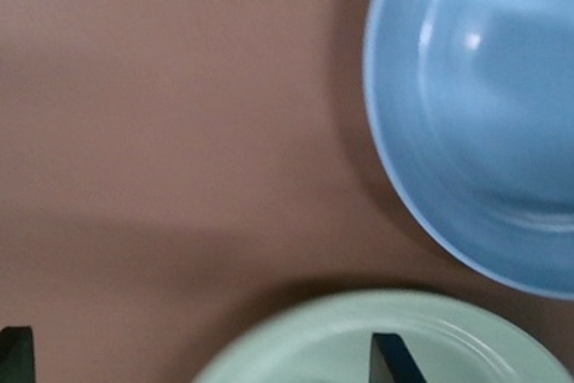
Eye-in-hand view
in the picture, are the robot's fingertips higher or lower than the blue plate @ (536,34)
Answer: lower
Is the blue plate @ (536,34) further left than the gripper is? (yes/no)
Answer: no
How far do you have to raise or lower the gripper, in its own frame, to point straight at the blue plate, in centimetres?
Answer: 10.1 cm up
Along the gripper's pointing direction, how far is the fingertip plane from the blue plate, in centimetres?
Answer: 7.9 cm
